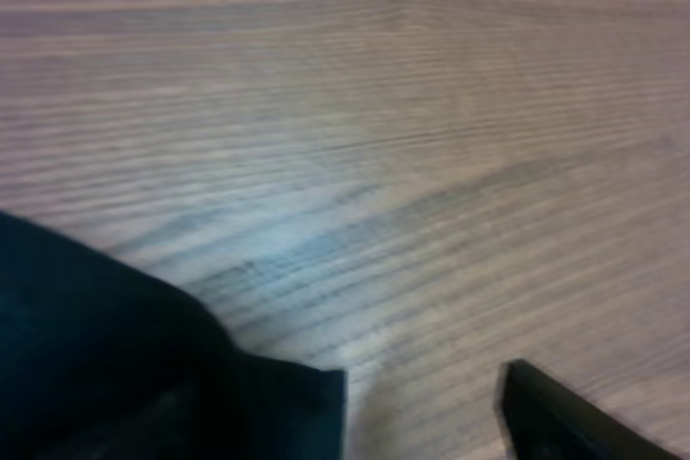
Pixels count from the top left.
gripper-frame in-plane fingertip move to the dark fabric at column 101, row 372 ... Left 8.7 centimetres / down 3.3 centimetres.
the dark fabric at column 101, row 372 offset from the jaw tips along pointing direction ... 3.5 centimetres.
